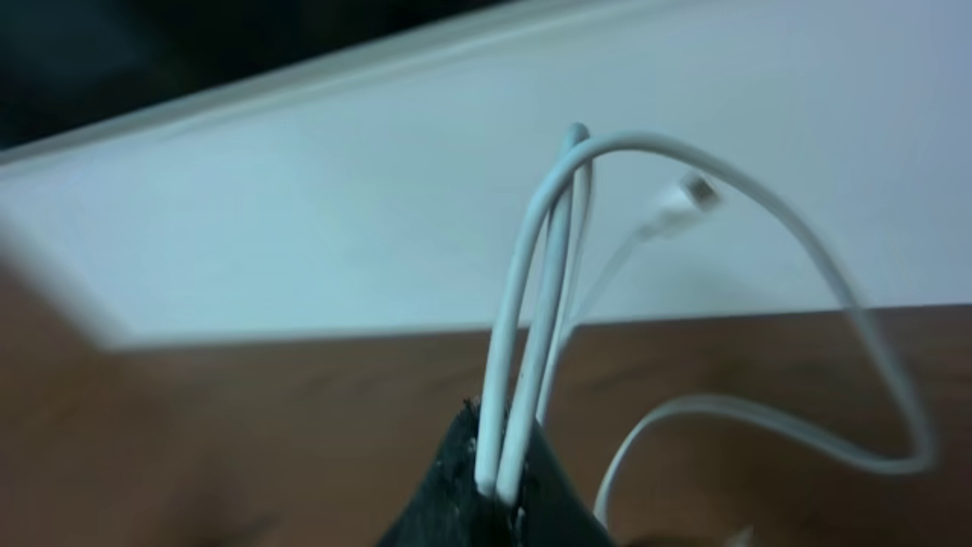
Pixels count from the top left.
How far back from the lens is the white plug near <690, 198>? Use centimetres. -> 49.9 centimetres
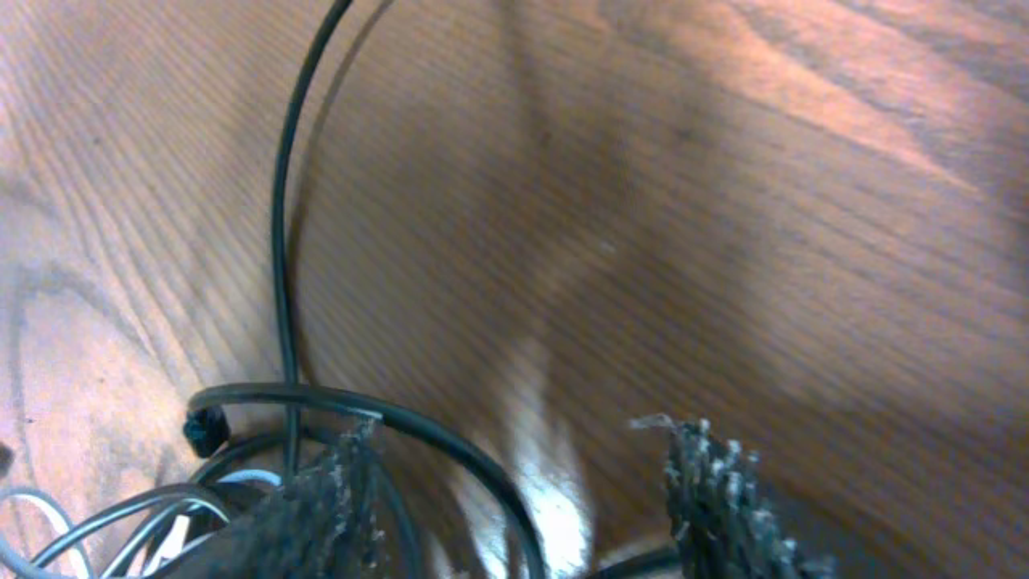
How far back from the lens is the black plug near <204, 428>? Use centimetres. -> 16.9 centimetres
